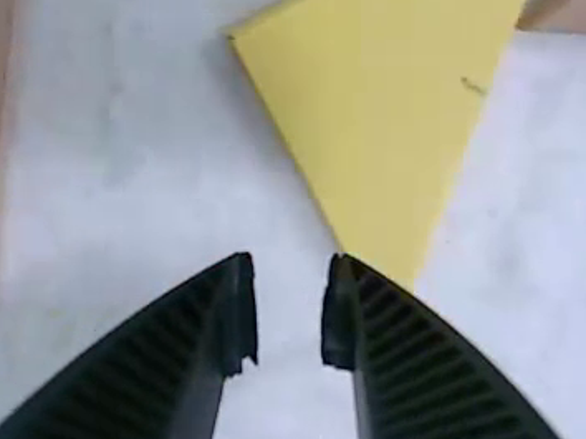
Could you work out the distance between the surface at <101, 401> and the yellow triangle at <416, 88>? roughly 0.076 m
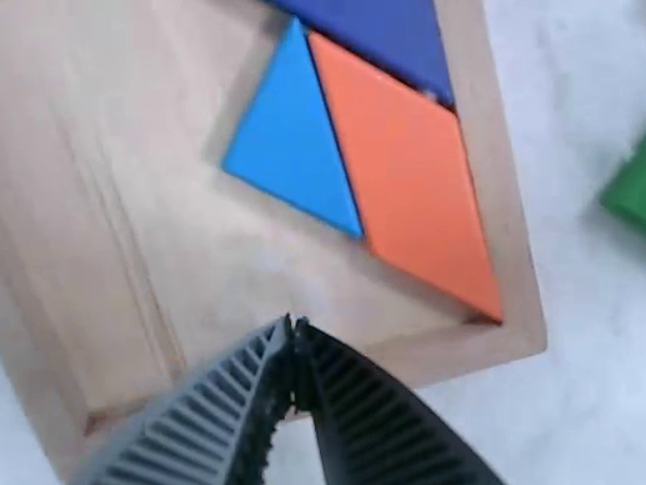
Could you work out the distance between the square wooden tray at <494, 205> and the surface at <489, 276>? roughly 0.016 m
